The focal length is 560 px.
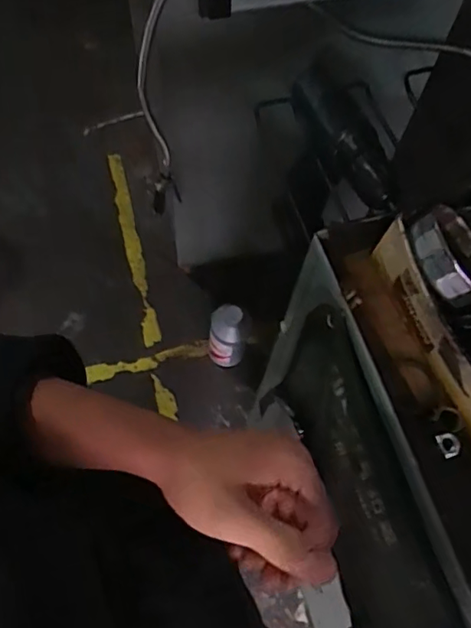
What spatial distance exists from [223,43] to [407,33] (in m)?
0.288

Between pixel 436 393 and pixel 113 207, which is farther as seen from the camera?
pixel 113 207

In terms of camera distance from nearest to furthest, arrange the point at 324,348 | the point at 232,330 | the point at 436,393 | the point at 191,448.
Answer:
1. the point at 191,448
2. the point at 436,393
3. the point at 324,348
4. the point at 232,330

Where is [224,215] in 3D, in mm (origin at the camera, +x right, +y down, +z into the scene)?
(-26, -219, 1238)

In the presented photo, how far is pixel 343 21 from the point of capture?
76.3 centimetres

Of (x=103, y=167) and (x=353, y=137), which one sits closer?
(x=353, y=137)

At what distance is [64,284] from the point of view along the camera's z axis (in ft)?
5.136

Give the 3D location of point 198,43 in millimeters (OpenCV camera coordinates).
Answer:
(-51, -373, 768)

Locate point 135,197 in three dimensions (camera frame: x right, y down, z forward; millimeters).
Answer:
(-293, -343, 1634)

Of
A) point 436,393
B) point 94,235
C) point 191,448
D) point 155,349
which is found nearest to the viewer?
point 191,448

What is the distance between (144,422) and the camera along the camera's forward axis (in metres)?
0.348

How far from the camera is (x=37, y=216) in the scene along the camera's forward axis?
1645 millimetres

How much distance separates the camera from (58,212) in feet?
5.433

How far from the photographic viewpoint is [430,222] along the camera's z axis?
0.410 meters

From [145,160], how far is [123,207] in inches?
6.11

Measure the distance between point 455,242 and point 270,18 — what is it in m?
0.431

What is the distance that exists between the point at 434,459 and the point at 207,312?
1050 mm

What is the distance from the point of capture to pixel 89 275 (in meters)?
1.588

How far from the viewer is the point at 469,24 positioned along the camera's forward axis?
876 mm

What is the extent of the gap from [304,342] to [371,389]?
111 millimetres

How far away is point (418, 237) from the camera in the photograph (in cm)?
41.8

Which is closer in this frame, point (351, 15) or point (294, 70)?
point (351, 15)

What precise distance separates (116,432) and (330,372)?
228mm
